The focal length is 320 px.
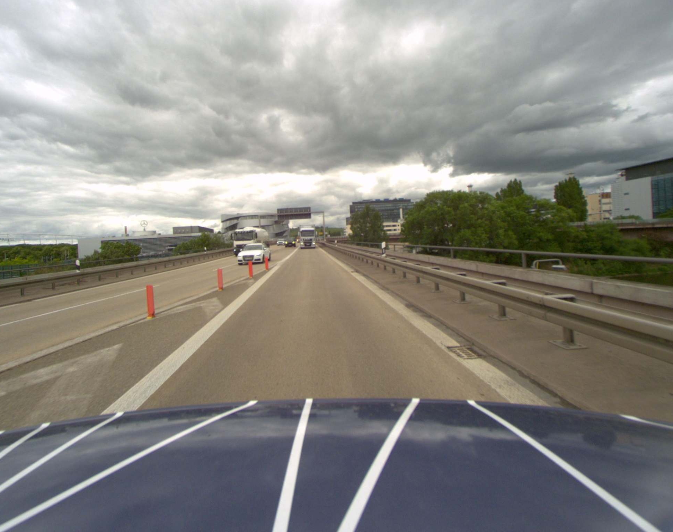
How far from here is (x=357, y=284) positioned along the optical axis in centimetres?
1142

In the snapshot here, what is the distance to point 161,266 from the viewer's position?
2320 cm

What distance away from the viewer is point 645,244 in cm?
8263

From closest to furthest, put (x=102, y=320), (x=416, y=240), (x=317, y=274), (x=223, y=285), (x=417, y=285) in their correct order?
(x=102, y=320) → (x=417, y=285) → (x=223, y=285) → (x=317, y=274) → (x=416, y=240)

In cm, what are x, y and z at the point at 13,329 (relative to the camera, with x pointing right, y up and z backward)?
(-762, -150, -693)

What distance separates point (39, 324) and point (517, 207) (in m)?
90.5

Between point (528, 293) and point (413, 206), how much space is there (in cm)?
7766

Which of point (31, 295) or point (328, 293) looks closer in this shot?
point (328, 293)

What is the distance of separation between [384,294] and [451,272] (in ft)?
6.62

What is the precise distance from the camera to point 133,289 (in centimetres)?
1301

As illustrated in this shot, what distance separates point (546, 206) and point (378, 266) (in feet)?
265

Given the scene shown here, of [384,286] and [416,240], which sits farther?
[416,240]

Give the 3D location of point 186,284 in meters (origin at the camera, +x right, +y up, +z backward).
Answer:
(-6.54, -0.79, -13.22)

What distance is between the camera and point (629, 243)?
8484 centimetres

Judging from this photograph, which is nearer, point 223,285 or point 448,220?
point 223,285

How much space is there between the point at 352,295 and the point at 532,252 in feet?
270

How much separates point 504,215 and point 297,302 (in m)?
80.9

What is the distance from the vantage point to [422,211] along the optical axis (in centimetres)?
7403

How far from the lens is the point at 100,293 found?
12.6 m

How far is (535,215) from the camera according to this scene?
268 feet

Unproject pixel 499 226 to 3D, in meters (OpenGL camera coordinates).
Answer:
(35.02, 8.73, -71.56)

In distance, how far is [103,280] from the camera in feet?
53.7

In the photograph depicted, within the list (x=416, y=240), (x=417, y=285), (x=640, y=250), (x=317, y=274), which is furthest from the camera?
(x=640, y=250)
